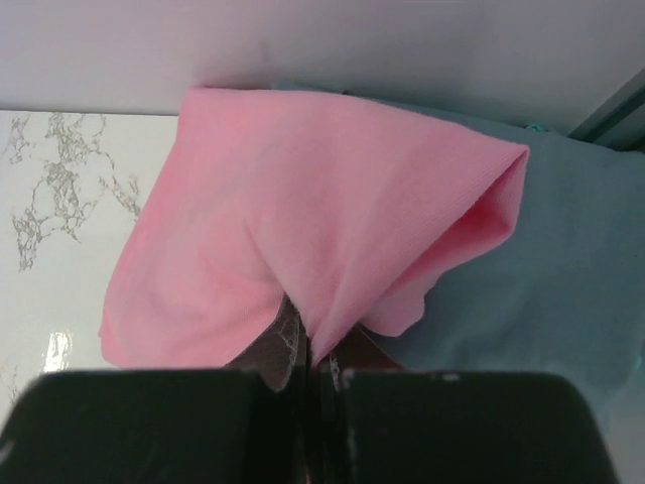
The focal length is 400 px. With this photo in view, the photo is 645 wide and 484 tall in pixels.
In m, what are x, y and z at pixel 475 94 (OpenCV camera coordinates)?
(0.097, -0.093, 0.245)

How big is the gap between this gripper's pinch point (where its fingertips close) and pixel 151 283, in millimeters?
113

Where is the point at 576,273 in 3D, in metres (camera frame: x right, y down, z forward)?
(0.140, 0.017, 0.214)

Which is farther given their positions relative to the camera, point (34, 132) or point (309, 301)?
point (34, 132)

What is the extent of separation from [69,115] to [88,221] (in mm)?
99

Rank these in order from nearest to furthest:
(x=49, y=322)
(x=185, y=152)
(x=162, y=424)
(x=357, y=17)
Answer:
1. (x=162, y=424)
2. (x=357, y=17)
3. (x=185, y=152)
4. (x=49, y=322)

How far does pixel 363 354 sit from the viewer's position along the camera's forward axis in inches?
3.34

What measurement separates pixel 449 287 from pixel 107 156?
289 mm

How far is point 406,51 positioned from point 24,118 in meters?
0.33

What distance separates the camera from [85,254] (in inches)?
12.36

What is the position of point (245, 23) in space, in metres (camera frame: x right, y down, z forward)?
(-0.040, -0.115, 0.206)

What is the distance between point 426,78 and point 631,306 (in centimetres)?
17.0

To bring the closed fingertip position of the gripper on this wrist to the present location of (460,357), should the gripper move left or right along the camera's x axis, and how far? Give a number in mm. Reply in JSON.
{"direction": "right", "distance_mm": 75}

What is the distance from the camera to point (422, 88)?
246 millimetres

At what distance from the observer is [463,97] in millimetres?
249

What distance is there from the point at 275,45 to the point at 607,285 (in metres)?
0.23

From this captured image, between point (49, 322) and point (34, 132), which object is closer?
point (49, 322)

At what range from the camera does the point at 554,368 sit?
20.6 cm

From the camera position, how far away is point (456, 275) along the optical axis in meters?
0.22

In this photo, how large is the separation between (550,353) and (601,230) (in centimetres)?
7.3

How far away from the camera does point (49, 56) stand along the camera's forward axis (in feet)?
0.85

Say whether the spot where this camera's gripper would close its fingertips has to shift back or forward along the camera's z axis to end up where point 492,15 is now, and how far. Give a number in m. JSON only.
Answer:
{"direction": "forward", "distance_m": 0.031}

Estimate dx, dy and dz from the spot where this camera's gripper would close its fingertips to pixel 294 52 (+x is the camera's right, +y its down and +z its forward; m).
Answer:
(-0.013, -0.130, 0.076)

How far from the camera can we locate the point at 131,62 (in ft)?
0.83

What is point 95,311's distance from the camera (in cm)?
30.5

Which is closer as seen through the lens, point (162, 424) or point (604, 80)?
point (162, 424)

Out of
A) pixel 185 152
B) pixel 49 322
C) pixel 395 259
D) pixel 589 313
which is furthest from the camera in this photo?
pixel 49 322
